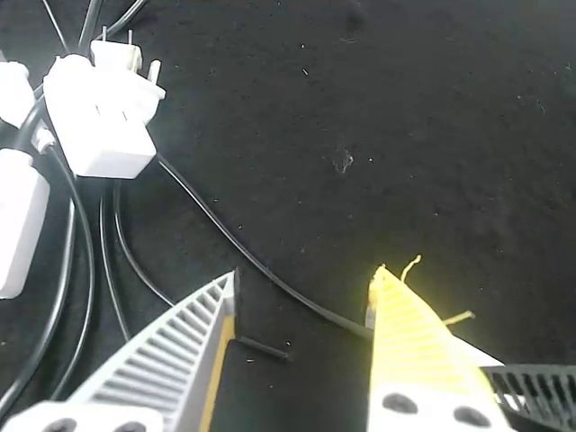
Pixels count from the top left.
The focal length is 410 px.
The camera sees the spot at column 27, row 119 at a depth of 17.5cm.
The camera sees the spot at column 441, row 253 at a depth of 21.0cm.
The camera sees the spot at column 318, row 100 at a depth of 23.9cm.
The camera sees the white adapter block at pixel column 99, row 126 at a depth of 16.4cm.
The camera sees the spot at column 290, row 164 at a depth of 21.6cm.
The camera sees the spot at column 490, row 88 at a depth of 27.2cm.
